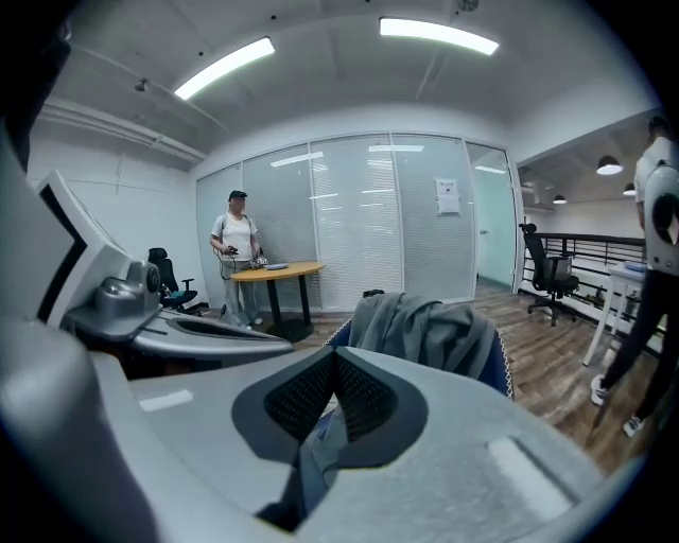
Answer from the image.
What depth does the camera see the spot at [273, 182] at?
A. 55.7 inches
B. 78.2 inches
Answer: B. 78.2 inches
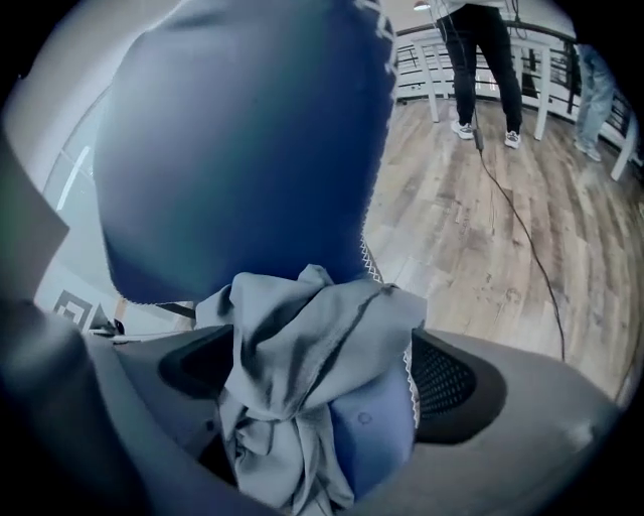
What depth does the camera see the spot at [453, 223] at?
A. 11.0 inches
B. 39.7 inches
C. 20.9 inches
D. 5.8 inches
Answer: C. 20.9 inches
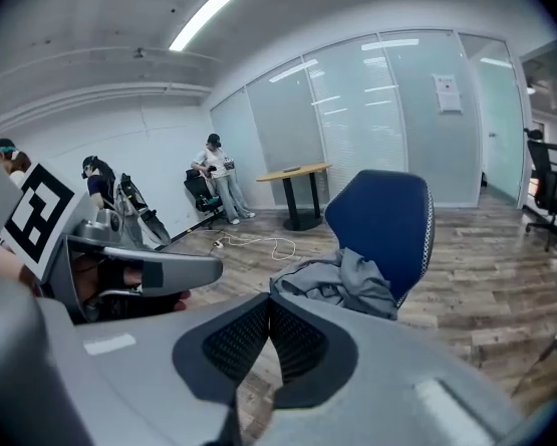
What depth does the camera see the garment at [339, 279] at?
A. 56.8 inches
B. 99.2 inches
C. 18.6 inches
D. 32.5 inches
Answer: C. 18.6 inches
